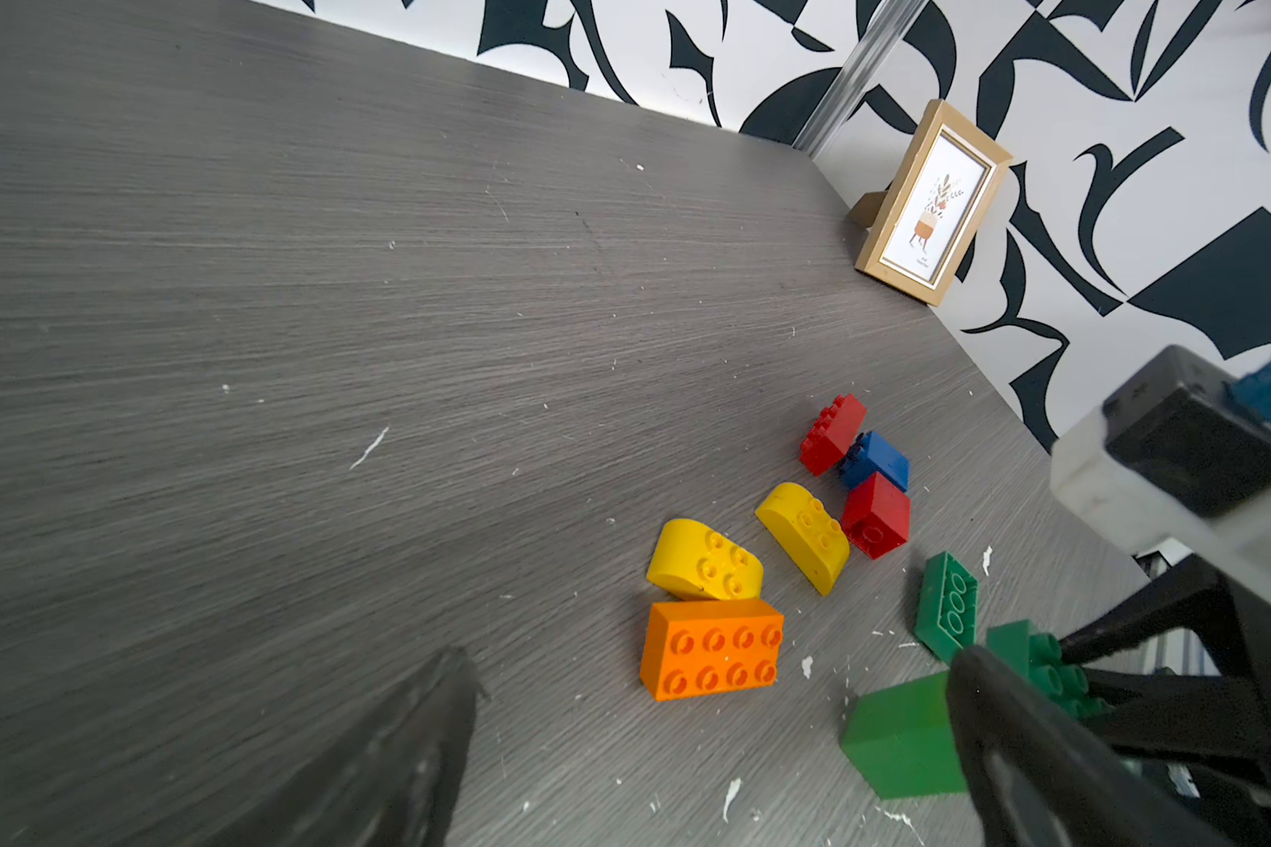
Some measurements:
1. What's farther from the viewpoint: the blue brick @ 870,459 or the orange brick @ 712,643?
the blue brick
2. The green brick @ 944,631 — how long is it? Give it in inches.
2.7 inches
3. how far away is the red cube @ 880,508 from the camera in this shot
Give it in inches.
13.0 inches
